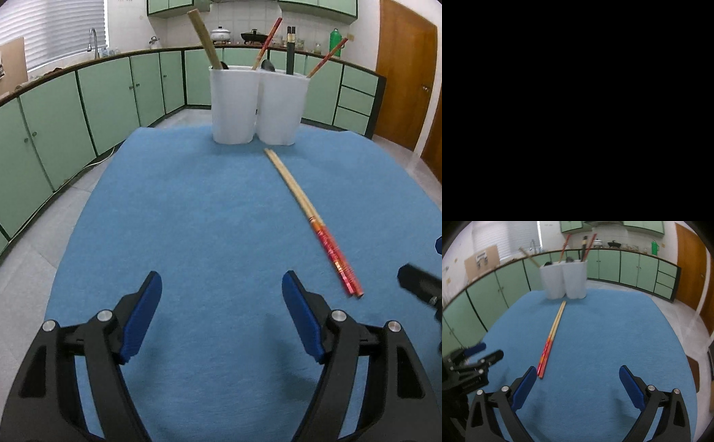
Q: Please verify whether the lens is less than 20 centimeters from the holders at column 566, row 280.
A: Nope
Q: Please verify whether the lens is less than 40 centimeters from the chopsticks at column 552, row 333.
A: Yep
Q: Please verify whether the lens is less than 10 centimeters from pixel column 501, row 373.
A: Nope
Q: Please verify whether the lens is less than 13 centimeters from pixel column 620, row 302.
A: Nope
Q: Please verify whether the lens is less than 40 centimeters from pixel column 618, row 352.
A: Yep
